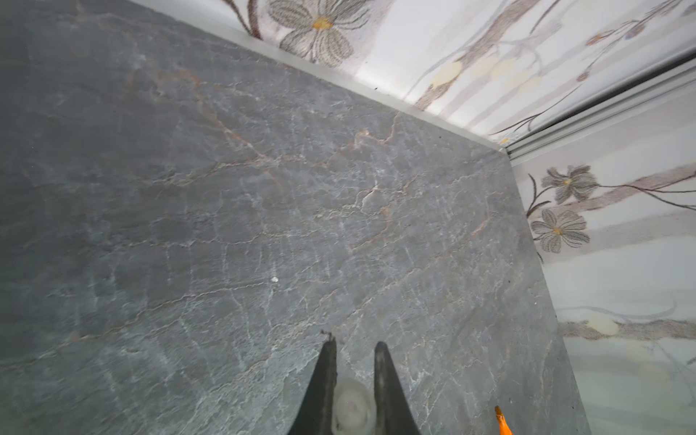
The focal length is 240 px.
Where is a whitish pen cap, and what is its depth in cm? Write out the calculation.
Location: (351, 408)
Endpoints: (332, 407), (375, 407)
Apparent size = 375 - 332 = 43 px
Actual size ≈ 1.1 cm
Depth = focal length × actual size / apparent size = 240 × 1.1 / 43 = 6.1 cm
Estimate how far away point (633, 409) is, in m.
0.487
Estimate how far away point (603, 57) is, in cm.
40.2
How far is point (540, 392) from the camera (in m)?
0.386
